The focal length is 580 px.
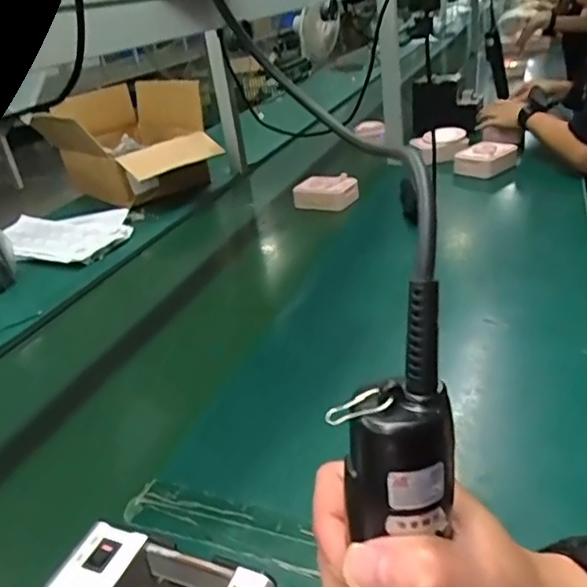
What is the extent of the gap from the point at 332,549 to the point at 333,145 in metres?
1.432

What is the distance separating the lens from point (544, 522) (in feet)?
1.758

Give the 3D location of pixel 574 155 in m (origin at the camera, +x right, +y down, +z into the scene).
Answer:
(0.589, -0.290, 1.212)

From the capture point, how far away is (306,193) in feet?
4.079

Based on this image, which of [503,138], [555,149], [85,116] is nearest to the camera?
[555,149]

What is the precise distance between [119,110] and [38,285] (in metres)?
0.875

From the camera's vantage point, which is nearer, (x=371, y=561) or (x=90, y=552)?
(x=371, y=561)

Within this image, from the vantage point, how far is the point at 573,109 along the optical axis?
145.4cm

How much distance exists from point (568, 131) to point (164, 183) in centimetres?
91.0

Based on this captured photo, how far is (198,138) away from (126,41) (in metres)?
0.848

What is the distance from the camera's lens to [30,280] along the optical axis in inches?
43.62

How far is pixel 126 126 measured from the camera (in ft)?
5.935

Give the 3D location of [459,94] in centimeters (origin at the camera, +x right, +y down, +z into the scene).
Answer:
(46.3, -55.8, 161.3)

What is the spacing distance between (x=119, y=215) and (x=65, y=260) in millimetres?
202

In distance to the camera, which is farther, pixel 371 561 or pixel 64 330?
pixel 64 330

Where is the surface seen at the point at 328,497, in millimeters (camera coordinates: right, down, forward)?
(15, 89, 252)

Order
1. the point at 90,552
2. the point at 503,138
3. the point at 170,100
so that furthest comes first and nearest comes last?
the point at 170,100 > the point at 503,138 > the point at 90,552

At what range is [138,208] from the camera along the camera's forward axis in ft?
4.583

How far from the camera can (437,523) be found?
21.4 cm

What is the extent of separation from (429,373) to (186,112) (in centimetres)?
145.7

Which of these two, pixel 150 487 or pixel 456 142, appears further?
pixel 456 142

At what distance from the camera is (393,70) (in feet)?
4.452

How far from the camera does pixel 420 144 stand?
55.08 inches
